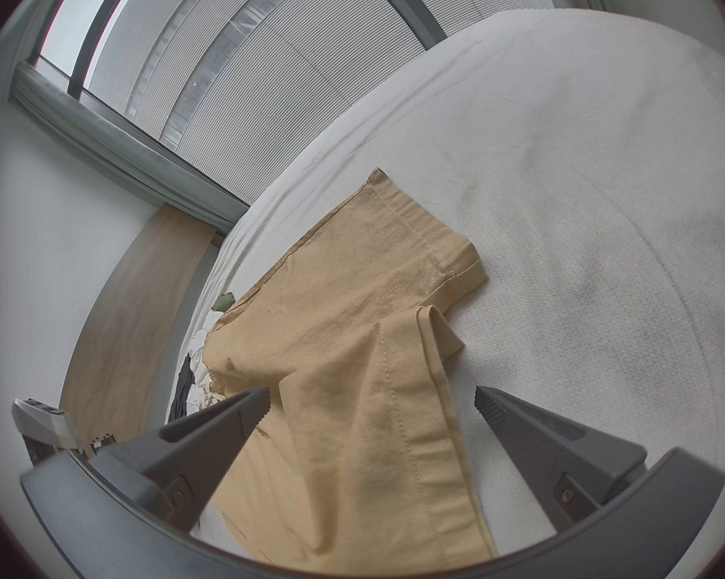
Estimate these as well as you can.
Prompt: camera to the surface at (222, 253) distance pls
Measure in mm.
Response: about 1027 millimeters

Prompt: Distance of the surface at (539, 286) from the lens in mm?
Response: about 100 millimeters

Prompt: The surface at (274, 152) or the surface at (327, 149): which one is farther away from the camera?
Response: the surface at (274, 152)

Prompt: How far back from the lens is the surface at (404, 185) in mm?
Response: about 230 millimeters

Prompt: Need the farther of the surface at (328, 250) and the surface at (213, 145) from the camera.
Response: the surface at (213, 145)

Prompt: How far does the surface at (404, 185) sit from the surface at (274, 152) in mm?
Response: about 1153 millimeters

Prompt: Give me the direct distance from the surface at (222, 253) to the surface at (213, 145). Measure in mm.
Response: about 648 millimeters

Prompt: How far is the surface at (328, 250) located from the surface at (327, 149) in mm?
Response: about 459 millimeters

